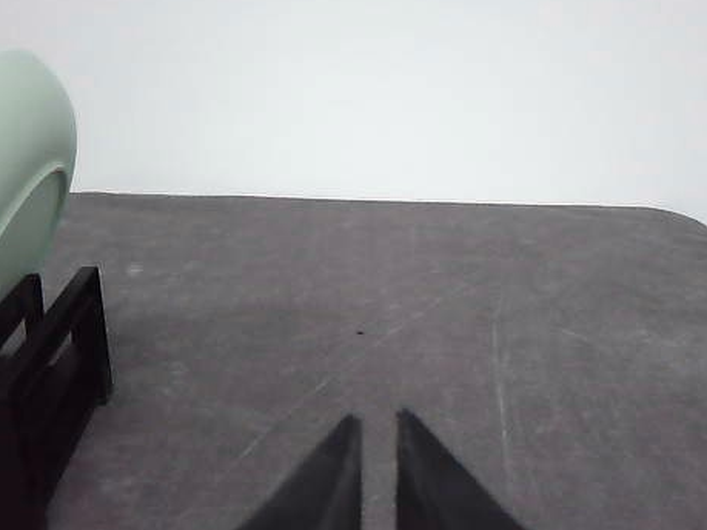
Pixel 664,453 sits 0.367 m from the camera.
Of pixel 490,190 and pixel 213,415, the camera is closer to pixel 213,415.
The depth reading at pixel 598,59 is 0.694 m.
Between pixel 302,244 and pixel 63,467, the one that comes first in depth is pixel 63,467.
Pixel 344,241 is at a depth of 0.630 m.
